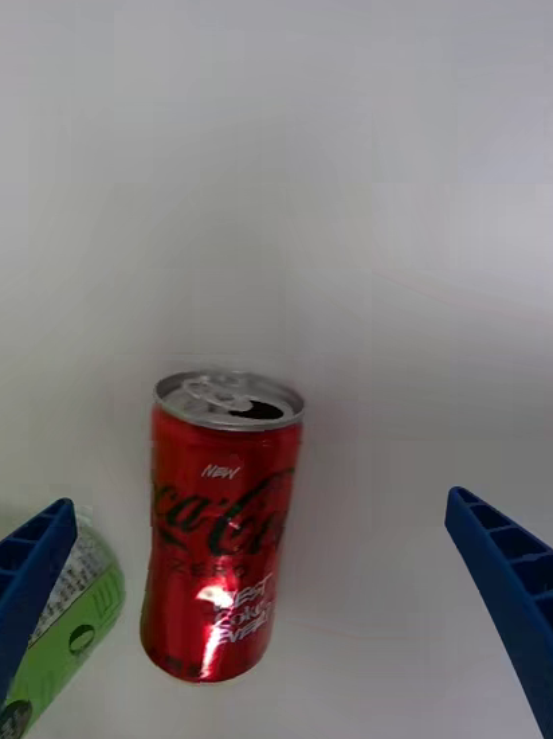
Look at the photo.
Point to the red can.
Answer: column 223, row 522
Tell which is farther away: the point at column 482, row 511 or the point at column 512, row 499.
Answer: The point at column 512, row 499, I'd say.
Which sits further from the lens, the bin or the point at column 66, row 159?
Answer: I can't spot any bin.
